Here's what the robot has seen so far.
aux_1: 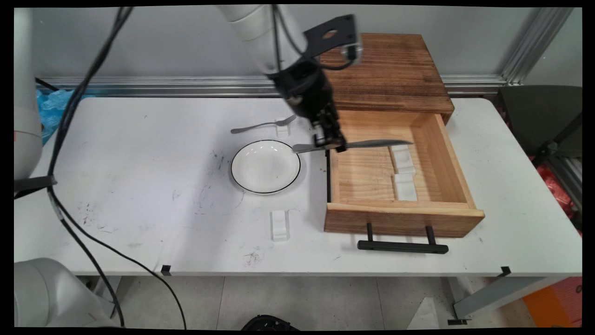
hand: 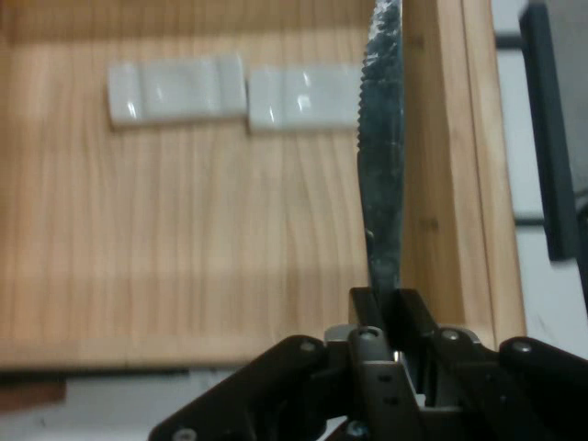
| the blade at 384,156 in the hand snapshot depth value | 7 inches |
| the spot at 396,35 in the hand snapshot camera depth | 7 inches |
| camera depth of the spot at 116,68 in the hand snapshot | 17 inches |
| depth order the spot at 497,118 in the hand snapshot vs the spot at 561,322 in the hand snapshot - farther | the spot at 561,322 in the hand snapshot |
